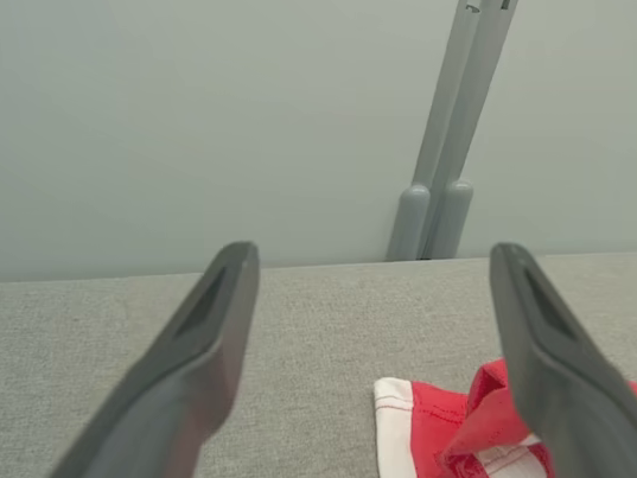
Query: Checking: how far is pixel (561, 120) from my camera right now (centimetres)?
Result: 72.8 centimetres
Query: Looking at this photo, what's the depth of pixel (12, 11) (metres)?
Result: 0.516 metres
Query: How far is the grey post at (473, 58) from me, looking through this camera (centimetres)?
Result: 64.5 centimetres
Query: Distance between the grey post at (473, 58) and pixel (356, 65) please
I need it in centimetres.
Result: 14.1 centimetres
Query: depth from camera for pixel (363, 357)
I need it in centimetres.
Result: 34.4 centimetres
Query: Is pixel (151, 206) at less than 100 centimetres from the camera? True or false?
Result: True
